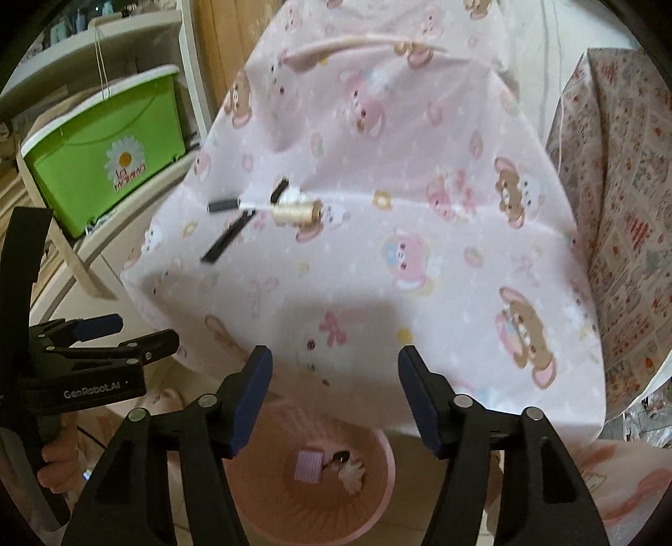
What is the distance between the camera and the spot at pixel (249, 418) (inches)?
3.0 in.
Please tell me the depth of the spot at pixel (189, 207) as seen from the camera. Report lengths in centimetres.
33.5 cm.
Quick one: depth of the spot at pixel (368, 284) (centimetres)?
21.8 cm.
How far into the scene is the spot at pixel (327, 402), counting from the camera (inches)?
7.6 in.
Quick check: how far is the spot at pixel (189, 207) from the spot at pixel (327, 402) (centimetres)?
33.4 cm.
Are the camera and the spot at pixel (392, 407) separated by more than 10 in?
No.
